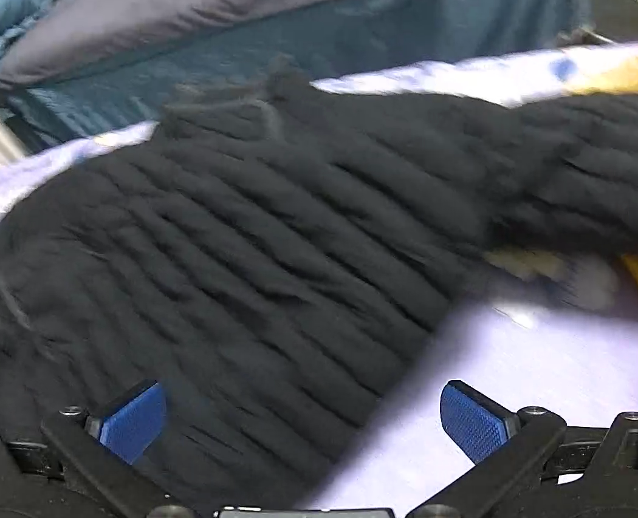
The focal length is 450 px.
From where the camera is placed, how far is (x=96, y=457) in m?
0.069

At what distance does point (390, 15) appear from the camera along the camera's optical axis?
2.450ft

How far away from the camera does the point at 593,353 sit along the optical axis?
257mm

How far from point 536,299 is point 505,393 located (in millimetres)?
72

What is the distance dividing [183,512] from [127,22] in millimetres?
1097

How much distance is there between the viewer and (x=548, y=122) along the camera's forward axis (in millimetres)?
241

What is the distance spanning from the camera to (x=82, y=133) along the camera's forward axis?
46.79 inches

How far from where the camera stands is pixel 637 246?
22.3 centimetres

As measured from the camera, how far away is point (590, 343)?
10.27 inches

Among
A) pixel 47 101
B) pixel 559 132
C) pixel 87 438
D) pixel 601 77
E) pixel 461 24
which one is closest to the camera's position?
pixel 87 438

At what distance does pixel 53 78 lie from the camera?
1034 mm

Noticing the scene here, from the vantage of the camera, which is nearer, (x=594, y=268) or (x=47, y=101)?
(x=594, y=268)

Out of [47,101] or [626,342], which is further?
[47,101]

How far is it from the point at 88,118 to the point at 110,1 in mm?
344

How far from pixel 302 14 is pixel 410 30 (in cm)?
20.4

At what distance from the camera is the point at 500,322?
0.289 m

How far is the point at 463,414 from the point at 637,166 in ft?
0.665

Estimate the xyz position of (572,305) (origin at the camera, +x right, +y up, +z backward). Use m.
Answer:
(0.173, -0.030, -0.280)

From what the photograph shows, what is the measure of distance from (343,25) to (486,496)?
873 millimetres

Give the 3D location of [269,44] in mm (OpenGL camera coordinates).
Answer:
(-97, 440, -866)

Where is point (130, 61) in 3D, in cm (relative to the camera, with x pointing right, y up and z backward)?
(-44.5, 48.0, -96.6)

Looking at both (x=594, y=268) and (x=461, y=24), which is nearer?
(x=594, y=268)

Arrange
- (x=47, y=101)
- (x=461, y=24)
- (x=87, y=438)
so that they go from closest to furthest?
(x=87, y=438), (x=461, y=24), (x=47, y=101)
